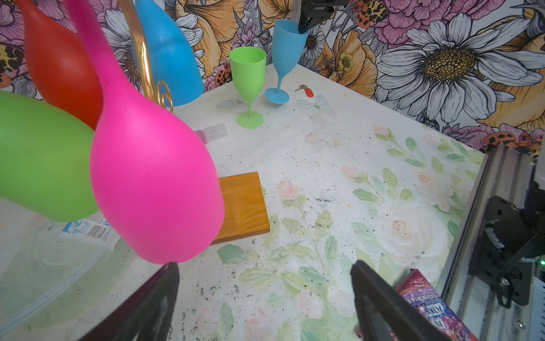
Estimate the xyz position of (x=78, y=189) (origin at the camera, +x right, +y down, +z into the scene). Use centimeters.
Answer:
(-16.8, 2.0, 17.1)

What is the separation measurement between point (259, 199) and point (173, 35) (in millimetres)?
274

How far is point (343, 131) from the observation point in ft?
1.764

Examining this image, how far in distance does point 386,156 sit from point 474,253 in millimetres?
230

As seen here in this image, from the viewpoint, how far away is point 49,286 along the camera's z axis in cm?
29.5

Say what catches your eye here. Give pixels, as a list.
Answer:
- pink glass [153,177]

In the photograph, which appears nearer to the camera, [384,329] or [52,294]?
[384,329]

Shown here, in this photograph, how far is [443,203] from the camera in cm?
40.2

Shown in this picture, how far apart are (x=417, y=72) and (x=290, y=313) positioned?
699 millimetres

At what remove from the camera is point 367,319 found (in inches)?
3.28

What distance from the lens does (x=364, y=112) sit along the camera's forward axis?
59.3cm

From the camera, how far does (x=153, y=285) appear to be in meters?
0.078

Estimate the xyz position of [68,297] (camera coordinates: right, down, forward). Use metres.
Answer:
(-0.297, 0.186, 0.287)

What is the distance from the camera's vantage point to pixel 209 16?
1.795ft

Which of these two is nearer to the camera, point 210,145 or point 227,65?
point 210,145

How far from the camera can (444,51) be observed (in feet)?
1.705

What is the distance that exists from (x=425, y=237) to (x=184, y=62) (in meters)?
0.490

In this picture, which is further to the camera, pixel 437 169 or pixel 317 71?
pixel 317 71
